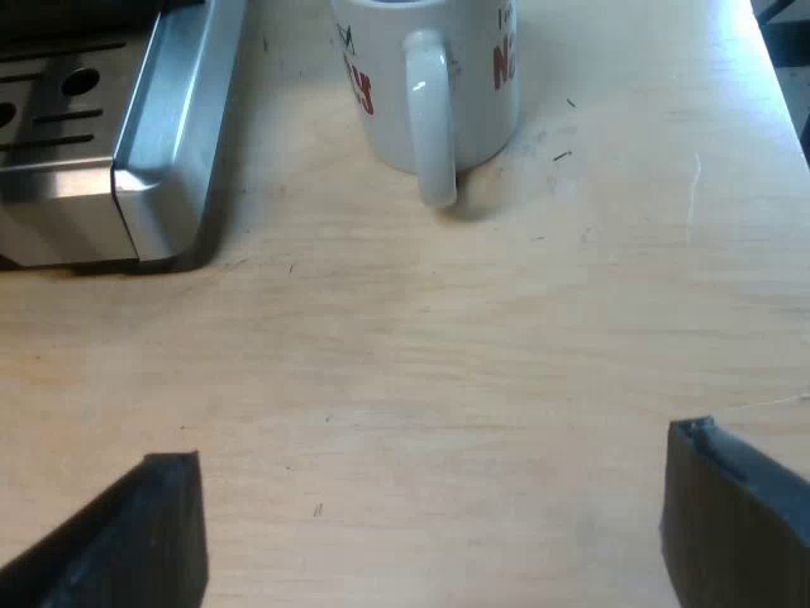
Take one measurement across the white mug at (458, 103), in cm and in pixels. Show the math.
Physical size ≈ 7.7 cm
Edge pixels: (358, 103), (518, 103)
Apparent size = 518 − 358 = 160 px
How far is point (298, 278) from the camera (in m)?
0.355
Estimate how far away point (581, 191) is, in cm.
36.2
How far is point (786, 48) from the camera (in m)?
1.486
